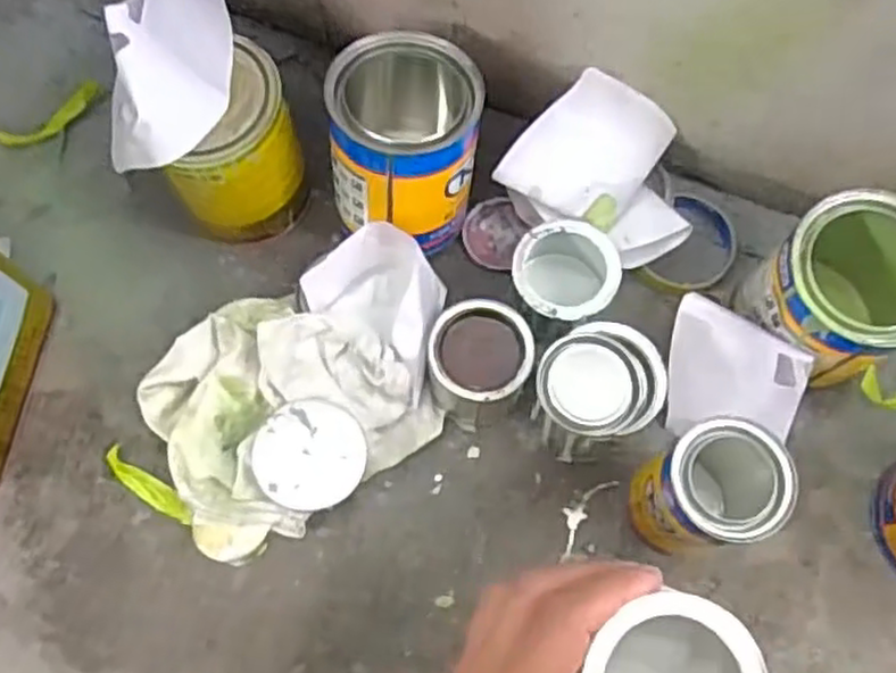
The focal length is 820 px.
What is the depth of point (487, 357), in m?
0.576
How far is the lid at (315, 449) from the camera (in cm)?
58.6
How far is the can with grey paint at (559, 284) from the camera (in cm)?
62.9
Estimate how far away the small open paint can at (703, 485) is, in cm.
54.8
